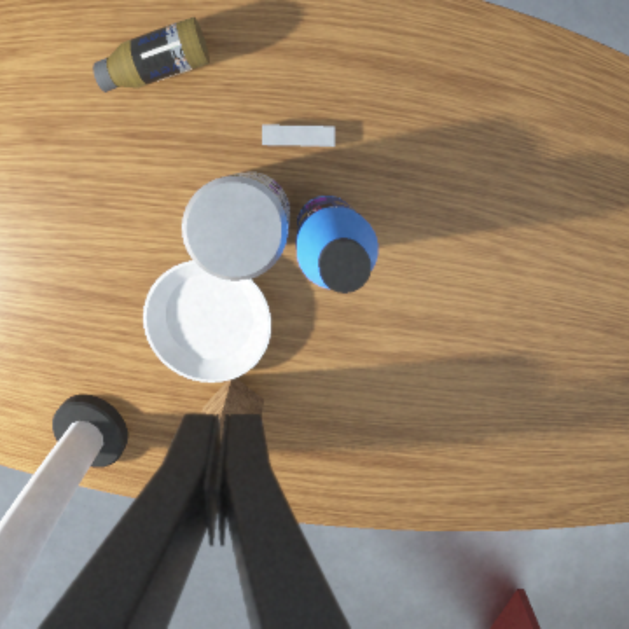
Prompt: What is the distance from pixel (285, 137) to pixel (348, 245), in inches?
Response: 6.8

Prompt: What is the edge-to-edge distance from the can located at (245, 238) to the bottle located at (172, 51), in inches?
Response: 3.9

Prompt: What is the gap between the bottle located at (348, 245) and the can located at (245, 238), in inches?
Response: 0.3

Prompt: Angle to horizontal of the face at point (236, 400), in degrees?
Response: 90

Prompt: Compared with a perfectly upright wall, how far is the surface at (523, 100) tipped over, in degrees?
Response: 90

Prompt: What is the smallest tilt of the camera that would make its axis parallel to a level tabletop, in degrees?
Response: 71

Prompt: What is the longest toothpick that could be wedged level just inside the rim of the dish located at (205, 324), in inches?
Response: 4.6

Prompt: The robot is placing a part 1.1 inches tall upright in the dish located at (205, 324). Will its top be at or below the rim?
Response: no

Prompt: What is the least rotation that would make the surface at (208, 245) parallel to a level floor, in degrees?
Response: 0

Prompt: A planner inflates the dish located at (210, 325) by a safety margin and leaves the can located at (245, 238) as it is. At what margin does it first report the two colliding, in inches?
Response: 0.4

